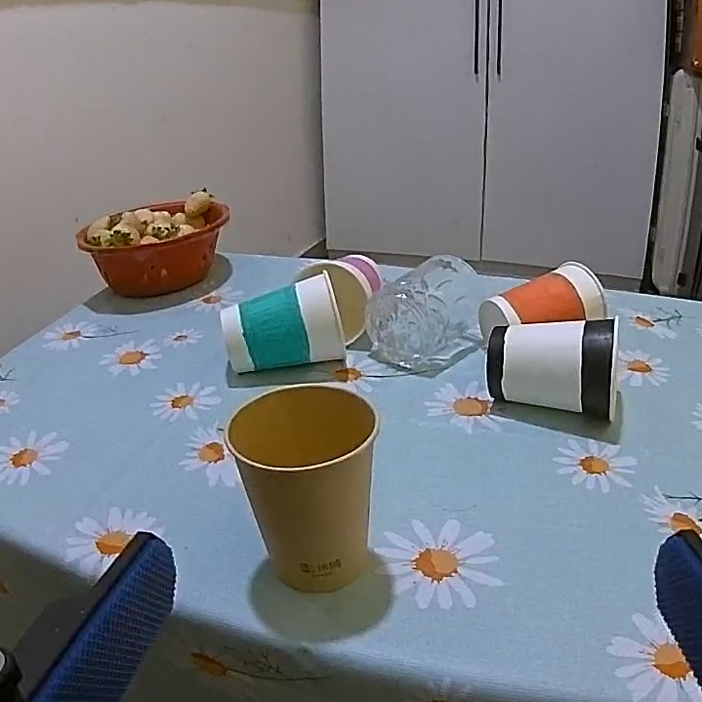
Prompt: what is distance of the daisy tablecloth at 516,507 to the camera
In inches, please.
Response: 13.5in.

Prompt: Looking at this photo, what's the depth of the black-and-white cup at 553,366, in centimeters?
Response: 40.0cm.

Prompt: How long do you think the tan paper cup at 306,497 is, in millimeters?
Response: 103mm.

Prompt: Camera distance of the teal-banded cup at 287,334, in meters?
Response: 0.452m.

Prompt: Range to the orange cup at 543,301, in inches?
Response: 18.7in.

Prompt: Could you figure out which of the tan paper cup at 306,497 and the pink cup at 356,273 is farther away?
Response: The pink cup.

